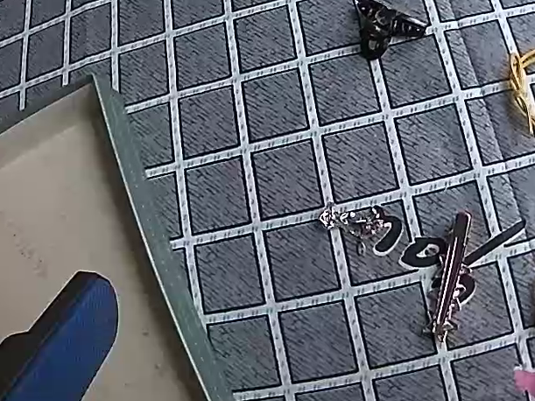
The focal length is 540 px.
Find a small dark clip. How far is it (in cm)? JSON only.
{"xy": [379, 24], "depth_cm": 30.1}
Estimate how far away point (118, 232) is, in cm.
28.8
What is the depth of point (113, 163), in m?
0.302
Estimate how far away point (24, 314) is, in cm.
27.5
